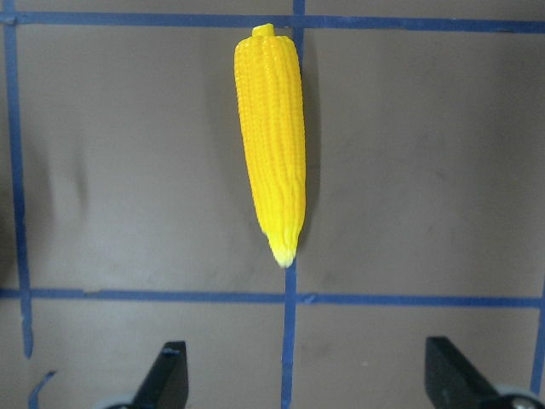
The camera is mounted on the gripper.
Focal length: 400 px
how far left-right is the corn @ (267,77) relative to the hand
2cm to the left, approximately.
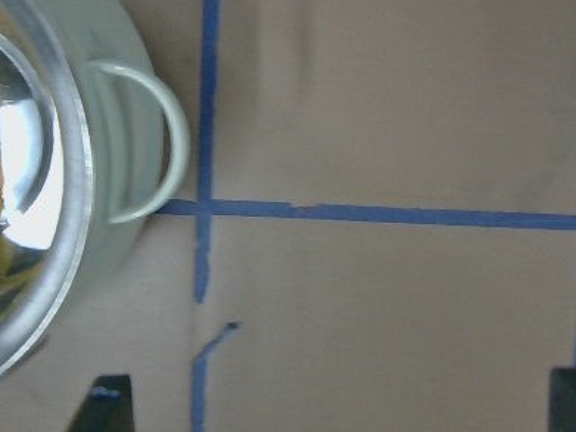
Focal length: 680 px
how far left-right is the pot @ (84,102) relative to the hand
9cm to the left, approximately.
